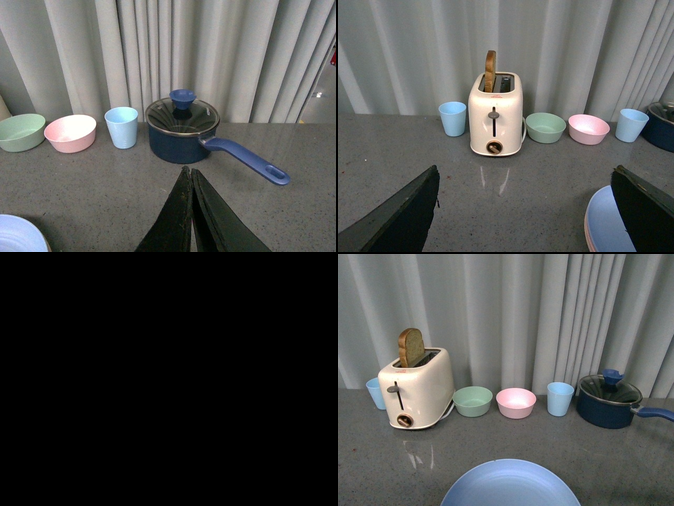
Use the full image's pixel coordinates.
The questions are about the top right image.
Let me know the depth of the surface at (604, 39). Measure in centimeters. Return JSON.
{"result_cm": 60.3}
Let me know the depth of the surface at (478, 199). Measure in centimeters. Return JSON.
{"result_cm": 43.2}
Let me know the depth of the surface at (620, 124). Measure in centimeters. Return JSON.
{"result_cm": 62.7}
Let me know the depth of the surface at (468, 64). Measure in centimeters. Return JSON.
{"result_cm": 66.8}
